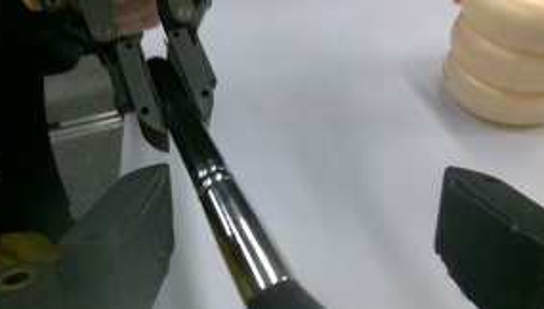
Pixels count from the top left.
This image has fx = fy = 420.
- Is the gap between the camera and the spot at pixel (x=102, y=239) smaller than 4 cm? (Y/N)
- N
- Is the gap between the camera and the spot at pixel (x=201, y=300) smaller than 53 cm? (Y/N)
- Y
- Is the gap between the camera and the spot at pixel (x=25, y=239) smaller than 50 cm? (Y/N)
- Y
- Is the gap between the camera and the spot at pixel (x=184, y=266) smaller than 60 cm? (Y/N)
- Y
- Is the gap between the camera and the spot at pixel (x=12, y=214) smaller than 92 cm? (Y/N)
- Y
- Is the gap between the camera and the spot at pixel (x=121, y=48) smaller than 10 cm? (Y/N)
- N
